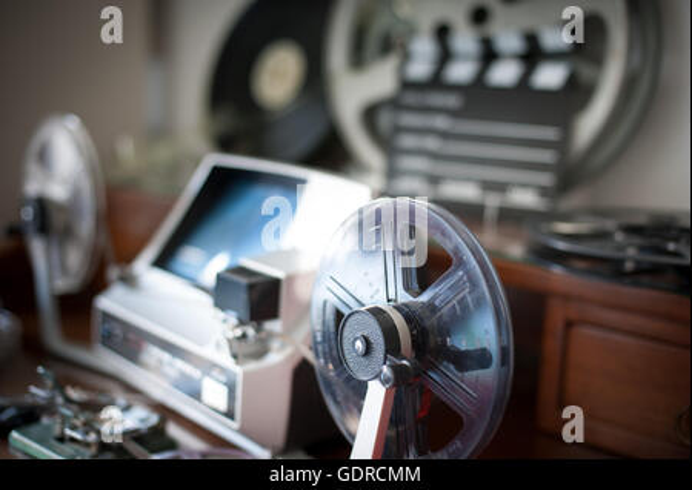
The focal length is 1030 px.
Between the metal lever located at [374, 421] and the silver metal body located at [208, 324], the one lying at greater depth is the silver metal body.
From the lens, the film reel rim located at [499, 324] is about 52.6 cm away.
The camera is separated from the screen glass located at [231, 223] by 75.6 cm.
From the viewpoint of this photo, the point at [555, 89] is 82.2 cm away.
Measured from the camera, the film reel located at [409, 334] is 54.2 cm away.
Between the point at [628, 149] and the point at [305, 85], the object deeper in the scene is the point at [305, 85].
